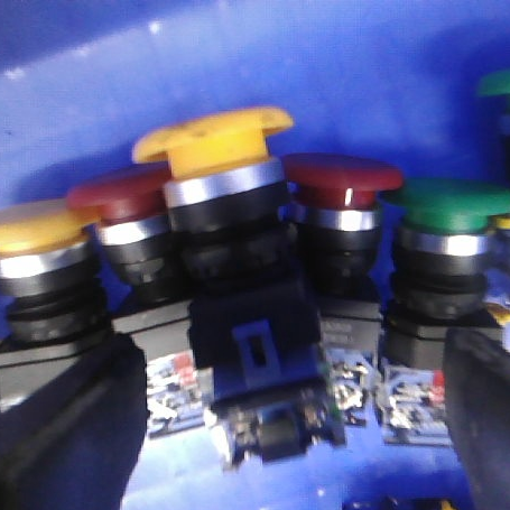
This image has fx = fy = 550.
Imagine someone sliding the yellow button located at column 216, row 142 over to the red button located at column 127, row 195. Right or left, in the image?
left
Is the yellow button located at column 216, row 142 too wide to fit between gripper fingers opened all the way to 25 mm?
no
